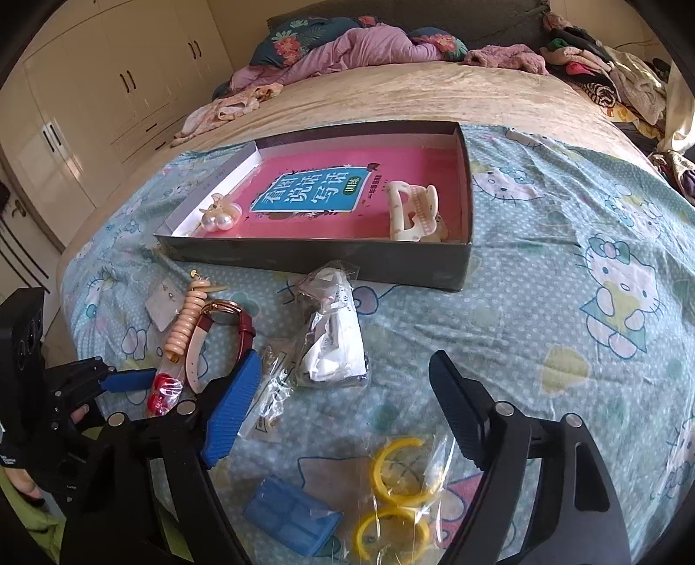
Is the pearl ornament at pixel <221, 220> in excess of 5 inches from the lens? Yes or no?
yes
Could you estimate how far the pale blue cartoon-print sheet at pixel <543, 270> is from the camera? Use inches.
5.9 inches
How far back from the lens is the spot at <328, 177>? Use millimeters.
281 millimeters
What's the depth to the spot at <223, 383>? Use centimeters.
8.5 centimeters
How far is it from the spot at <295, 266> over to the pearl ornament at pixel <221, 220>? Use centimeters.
12.1 centimeters
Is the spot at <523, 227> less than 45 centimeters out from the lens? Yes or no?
yes
